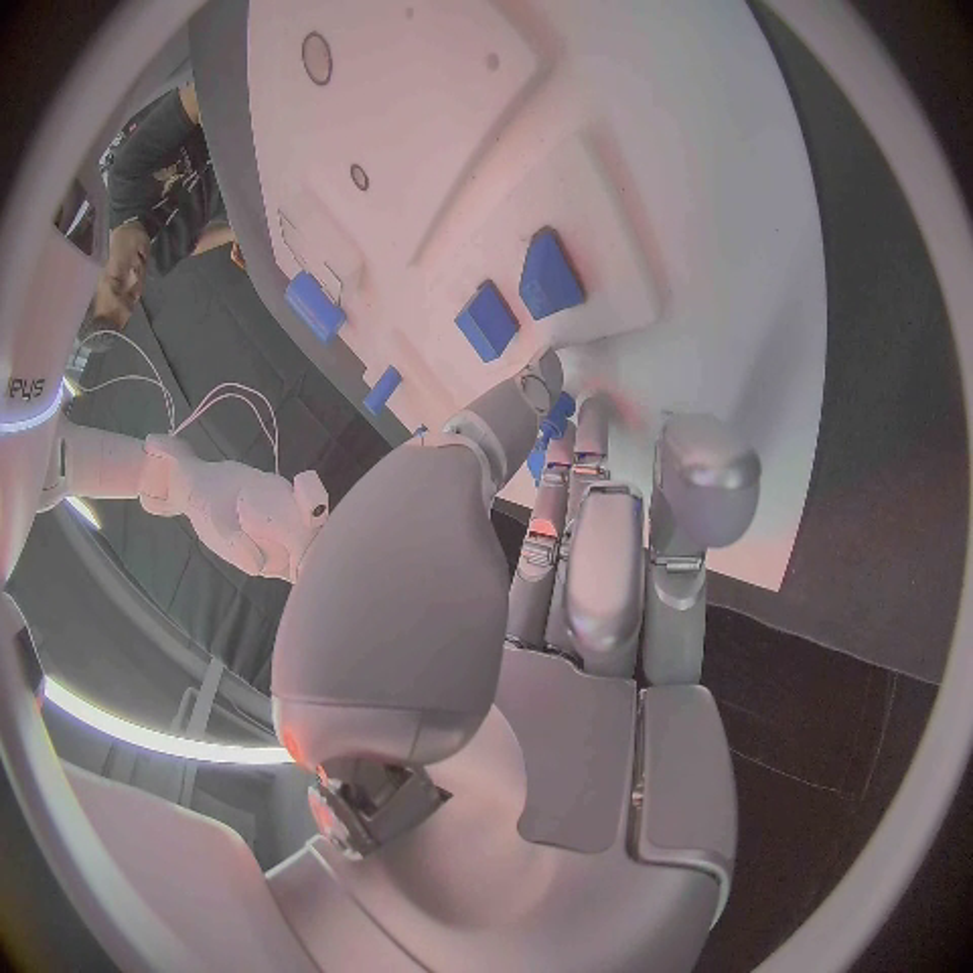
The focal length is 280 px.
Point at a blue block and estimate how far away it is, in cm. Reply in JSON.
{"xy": [548, 284], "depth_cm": 7.5}
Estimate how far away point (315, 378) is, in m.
0.934
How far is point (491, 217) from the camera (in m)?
0.083
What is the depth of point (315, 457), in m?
0.955
